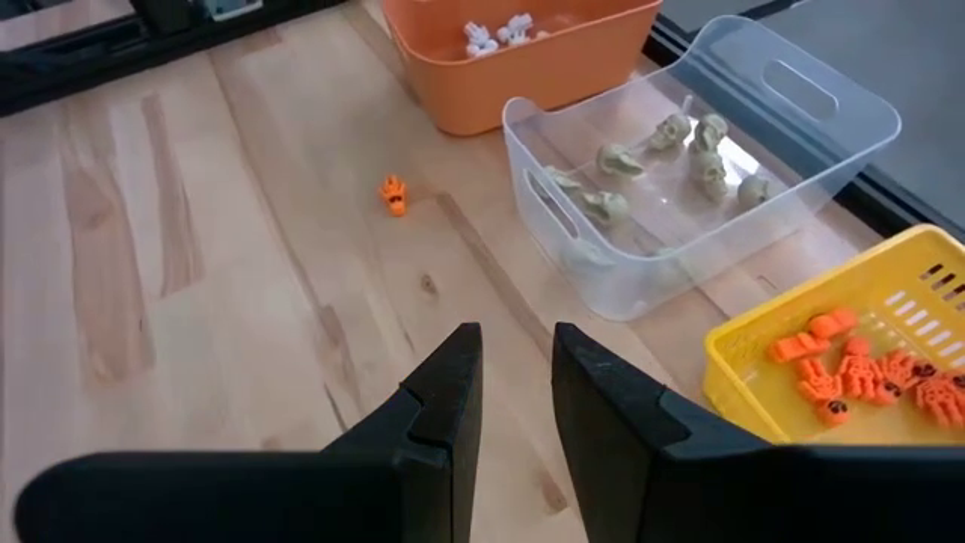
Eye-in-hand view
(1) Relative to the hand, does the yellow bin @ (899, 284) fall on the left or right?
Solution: right
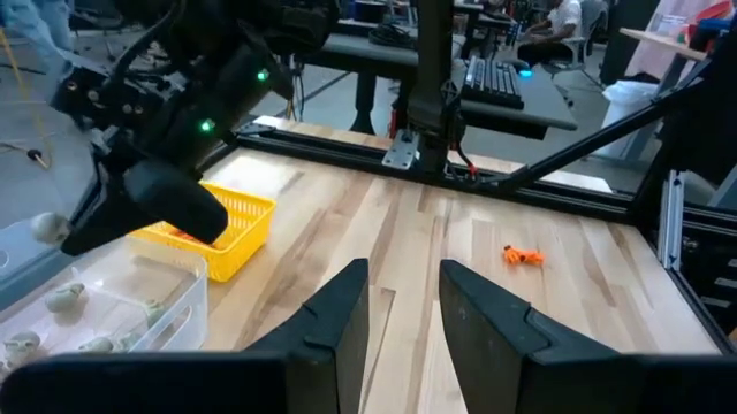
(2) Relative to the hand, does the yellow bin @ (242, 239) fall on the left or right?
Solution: left
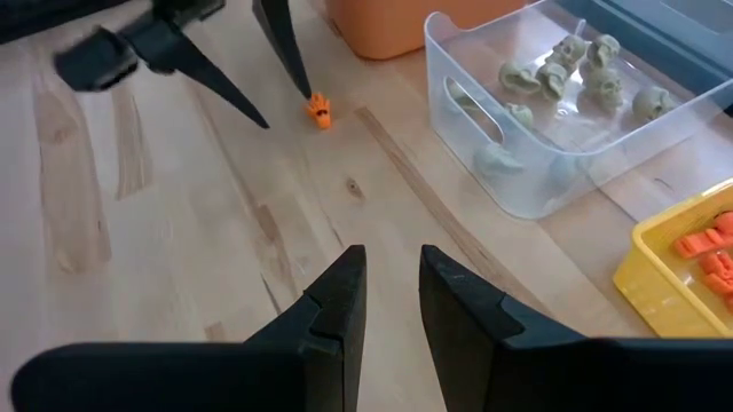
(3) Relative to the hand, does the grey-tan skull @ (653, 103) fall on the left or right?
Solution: right
